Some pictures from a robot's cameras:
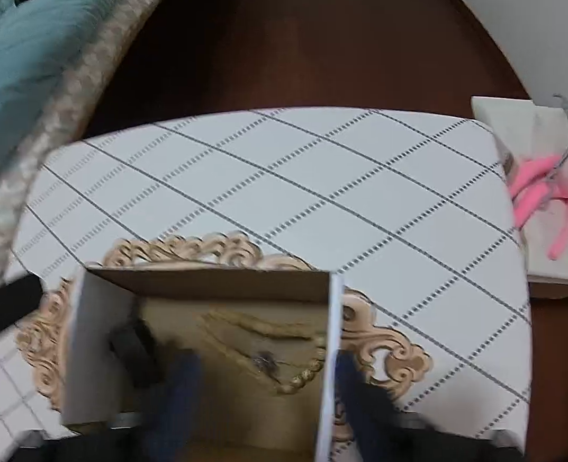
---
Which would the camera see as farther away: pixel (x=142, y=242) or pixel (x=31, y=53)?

It's pixel (x=31, y=53).

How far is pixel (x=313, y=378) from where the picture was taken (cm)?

I'd say 21.1 cm.

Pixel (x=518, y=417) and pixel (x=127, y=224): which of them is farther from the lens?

Looks like pixel (x=127, y=224).

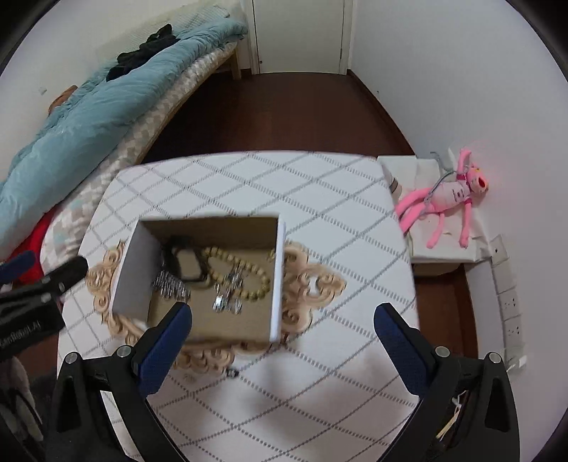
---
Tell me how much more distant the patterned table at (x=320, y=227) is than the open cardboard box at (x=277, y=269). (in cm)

10.2 cm farther.

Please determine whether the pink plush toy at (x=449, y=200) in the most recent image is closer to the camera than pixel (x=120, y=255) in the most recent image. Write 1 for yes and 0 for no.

0

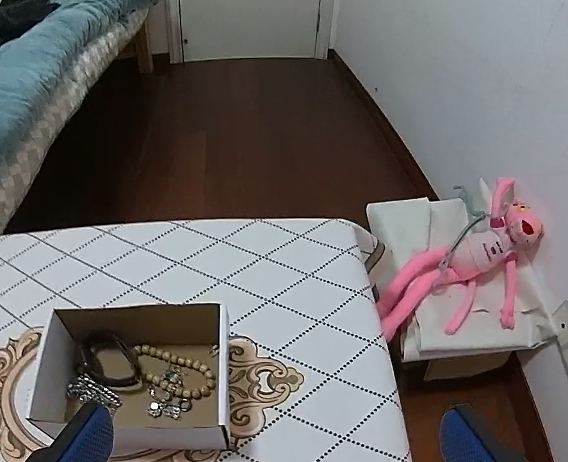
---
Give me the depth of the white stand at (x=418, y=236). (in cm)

Looks like 87.9 cm.

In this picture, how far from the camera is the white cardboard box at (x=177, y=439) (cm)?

About 28.4 cm from the camera.

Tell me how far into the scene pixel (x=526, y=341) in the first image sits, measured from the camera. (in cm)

About 19.7 cm from the camera.

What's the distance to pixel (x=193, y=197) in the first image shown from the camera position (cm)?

29.0 cm.

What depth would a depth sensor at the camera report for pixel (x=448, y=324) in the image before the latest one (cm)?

The camera is 58.1 cm from pixel (x=448, y=324) in the image before the latest one.

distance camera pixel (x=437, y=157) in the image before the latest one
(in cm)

Pixel (x=437, y=157) in the image before the latest one sits about 64.2 cm away.

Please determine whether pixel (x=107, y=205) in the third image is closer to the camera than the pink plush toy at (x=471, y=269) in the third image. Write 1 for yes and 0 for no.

0

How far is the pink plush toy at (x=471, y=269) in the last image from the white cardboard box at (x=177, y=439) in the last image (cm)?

Estimated: 71.1 cm.

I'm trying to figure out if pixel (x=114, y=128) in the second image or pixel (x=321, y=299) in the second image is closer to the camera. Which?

Pixel (x=321, y=299) in the second image is nearer the lens.

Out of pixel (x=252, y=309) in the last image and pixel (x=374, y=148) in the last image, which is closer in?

It's pixel (x=252, y=309) in the last image.

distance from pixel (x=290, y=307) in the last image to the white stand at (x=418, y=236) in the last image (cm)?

Looks like 54.3 cm.

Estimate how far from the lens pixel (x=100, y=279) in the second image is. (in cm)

25.5 cm.

